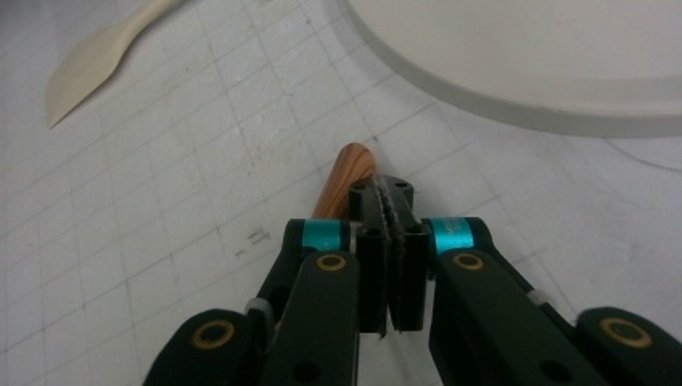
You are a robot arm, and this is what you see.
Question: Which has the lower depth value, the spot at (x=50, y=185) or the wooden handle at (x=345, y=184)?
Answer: wooden handle at (x=345, y=184)

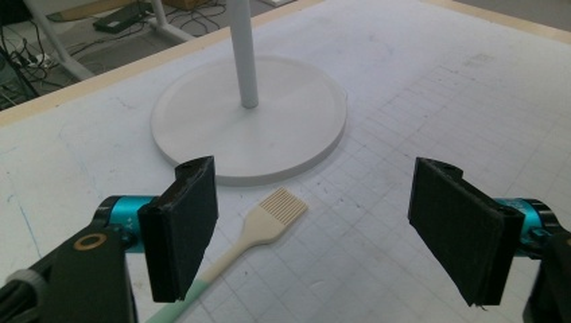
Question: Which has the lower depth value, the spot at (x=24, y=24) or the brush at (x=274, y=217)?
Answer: brush at (x=274, y=217)

